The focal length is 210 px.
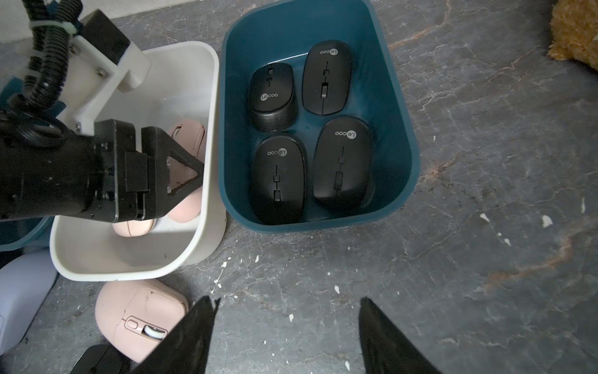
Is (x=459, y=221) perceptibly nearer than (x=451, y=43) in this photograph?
Yes

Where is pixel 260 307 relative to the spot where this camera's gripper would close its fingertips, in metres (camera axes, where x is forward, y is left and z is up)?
(0.113, 0.028, -0.061)

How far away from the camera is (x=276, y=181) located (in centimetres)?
21.2

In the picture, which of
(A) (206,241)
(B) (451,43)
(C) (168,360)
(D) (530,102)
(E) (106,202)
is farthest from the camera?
(B) (451,43)

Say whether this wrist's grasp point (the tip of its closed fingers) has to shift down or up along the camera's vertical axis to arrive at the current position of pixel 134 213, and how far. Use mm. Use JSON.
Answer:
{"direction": "up", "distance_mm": 33}

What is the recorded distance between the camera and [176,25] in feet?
1.203

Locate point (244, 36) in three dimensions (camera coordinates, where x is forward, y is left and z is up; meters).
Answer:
(0.250, 0.051, 0.167)

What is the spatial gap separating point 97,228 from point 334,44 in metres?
0.336

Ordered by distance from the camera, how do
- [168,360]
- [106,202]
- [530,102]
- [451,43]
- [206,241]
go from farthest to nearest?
[451,43], [530,102], [206,241], [106,202], [168,360]

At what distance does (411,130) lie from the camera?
0.544 feet

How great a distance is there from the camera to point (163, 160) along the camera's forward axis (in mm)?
170

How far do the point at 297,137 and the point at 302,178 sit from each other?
0.063 metres

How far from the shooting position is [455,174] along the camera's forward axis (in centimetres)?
21.3

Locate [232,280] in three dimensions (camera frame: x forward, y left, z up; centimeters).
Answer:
(22.1, 5.9, -9.2)

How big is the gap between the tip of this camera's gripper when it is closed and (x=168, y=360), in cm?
4.8

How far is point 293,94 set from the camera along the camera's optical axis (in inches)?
9.61

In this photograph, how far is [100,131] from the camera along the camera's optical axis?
143 millimetres

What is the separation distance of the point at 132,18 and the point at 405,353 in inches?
22.97

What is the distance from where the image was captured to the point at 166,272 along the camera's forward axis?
169 millimetres

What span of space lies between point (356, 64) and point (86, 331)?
424 mm

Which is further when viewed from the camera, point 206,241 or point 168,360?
point 206,241

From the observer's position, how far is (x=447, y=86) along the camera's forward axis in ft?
0.798

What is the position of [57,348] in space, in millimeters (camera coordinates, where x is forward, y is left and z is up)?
(233, 256, -168)

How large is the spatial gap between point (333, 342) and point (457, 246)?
0.140 metres

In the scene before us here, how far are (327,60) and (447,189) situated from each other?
0.183 m

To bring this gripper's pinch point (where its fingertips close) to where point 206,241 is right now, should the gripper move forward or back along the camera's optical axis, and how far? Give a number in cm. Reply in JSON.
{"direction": "forward", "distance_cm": 9.4}

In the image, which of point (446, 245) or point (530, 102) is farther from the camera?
point (530, 102)
